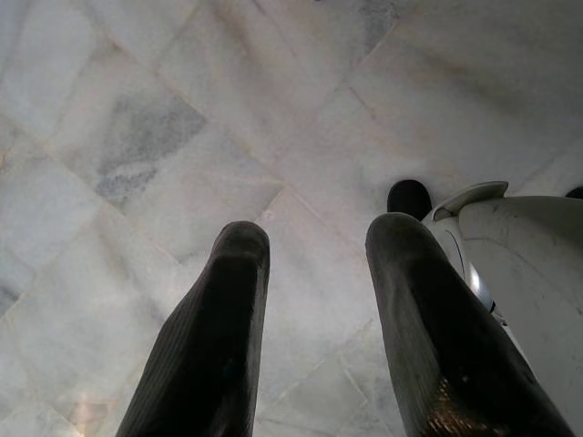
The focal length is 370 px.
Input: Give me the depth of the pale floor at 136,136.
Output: 68.7 centimeters
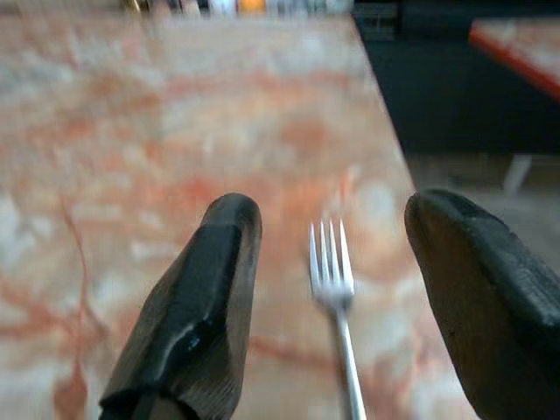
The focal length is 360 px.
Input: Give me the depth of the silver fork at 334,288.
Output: 20.2 centimeters
